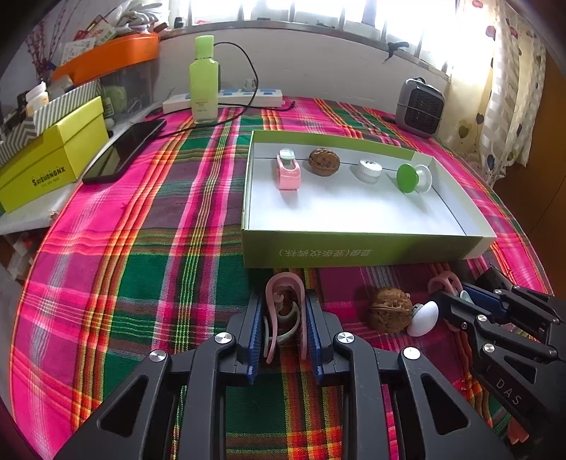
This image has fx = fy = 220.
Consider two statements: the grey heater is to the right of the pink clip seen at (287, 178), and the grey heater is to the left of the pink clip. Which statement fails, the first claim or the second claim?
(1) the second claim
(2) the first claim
1
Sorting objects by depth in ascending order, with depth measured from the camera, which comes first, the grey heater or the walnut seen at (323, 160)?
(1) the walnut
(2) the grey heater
1
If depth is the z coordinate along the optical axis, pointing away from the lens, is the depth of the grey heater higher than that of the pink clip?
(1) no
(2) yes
2
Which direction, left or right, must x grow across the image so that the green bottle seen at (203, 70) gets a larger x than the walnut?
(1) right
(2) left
2
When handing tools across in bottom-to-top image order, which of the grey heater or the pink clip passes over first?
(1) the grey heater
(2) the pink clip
2
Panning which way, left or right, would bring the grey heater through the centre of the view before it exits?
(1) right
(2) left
1
